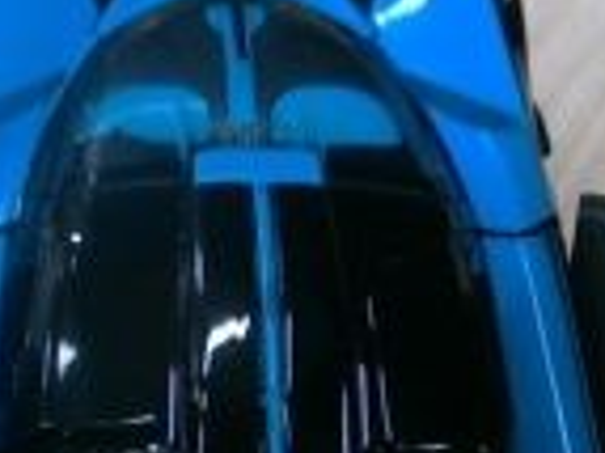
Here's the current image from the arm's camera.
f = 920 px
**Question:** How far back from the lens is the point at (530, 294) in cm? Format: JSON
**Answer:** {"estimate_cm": 8.6}

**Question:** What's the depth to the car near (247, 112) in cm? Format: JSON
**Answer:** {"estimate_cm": 8.4}

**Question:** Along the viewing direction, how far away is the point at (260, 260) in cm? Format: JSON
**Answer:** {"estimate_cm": 7.7}

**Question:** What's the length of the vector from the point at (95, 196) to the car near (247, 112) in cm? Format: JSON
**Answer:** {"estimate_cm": 1.6}

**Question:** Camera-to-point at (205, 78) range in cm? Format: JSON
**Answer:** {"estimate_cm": 8.5}

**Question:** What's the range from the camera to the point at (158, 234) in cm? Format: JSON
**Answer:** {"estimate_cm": 7.7}

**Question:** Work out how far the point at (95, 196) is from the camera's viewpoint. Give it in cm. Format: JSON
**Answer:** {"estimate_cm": 7.9}

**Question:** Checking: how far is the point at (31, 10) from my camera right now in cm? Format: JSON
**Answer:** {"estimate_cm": 8.6}

